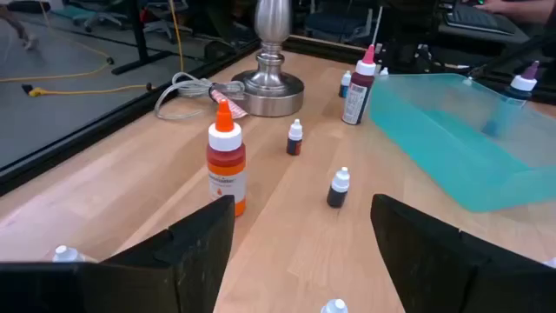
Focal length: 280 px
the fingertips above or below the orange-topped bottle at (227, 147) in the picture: below
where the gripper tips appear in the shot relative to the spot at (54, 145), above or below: below
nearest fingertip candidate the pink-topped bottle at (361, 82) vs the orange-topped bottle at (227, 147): the orange-topped bottle
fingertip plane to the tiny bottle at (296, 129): 25.3 centimetres
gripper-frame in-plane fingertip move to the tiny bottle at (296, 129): 0.9 centimetres to the right, 3.0 centimetres down
